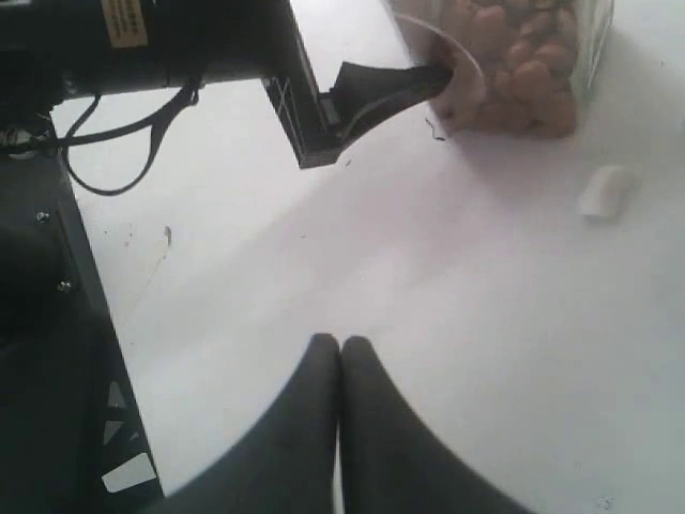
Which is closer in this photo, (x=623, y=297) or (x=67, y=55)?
(x=67, y=55)

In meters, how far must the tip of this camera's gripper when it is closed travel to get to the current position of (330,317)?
0.212

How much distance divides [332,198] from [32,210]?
0.268 meters

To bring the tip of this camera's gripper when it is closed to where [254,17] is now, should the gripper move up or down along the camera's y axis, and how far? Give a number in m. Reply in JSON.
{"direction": "up", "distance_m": 0.120}

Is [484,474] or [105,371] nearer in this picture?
[484,474]

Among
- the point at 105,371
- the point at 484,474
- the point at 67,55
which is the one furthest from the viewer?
the point at 105,371

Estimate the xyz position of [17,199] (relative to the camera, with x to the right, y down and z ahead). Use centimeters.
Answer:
(-27.7, -3.0, 45.7)

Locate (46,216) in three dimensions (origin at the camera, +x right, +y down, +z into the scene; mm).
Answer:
(-244, -15, 442)

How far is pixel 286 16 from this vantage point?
219 mm

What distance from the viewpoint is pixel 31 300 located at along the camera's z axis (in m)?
0.409

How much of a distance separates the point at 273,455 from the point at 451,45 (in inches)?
8.98

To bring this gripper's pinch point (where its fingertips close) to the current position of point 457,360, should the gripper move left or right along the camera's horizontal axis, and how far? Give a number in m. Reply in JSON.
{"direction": "right", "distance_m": 0.065}

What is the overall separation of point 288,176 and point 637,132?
0.716 ft

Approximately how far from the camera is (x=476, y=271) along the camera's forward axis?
30.4cm

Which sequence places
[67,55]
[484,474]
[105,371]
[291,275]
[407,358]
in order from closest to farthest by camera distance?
[67,55] < [484,474] < [407,358] < [291,275] < [105,371]

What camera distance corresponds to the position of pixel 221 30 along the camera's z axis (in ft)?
0.699

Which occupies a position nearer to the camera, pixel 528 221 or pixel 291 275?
pixel 528 221

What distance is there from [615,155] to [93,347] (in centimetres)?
37.9

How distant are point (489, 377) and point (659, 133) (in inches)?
6.32

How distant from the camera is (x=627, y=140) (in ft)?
0.962

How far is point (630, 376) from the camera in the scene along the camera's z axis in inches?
10.19

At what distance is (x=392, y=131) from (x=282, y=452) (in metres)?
0.303

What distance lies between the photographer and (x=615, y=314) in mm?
269

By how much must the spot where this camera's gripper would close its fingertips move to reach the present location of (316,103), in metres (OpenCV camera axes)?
(-0.011, -0.092, 0.122)

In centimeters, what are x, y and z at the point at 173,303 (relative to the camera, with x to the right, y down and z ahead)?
(-12.1, 5.0, 38.3)

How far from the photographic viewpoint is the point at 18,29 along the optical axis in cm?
19.0

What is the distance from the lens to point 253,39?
21.9 cm
